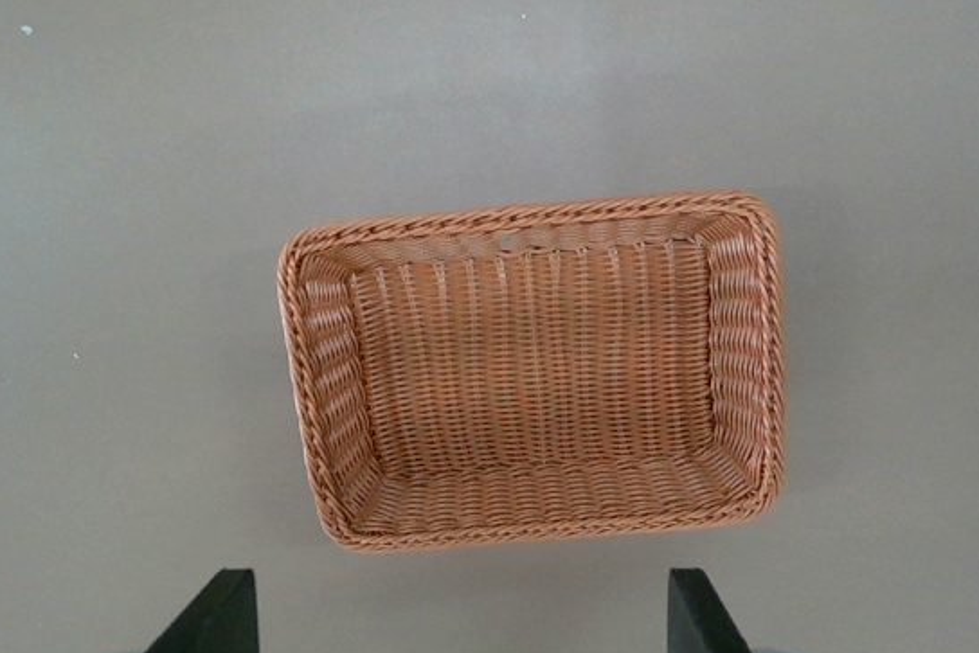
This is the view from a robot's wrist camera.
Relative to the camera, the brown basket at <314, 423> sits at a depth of 497 mm.
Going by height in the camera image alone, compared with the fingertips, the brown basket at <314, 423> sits higher.
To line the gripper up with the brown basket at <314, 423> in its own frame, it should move 128 mm to the left and 40 mm down.
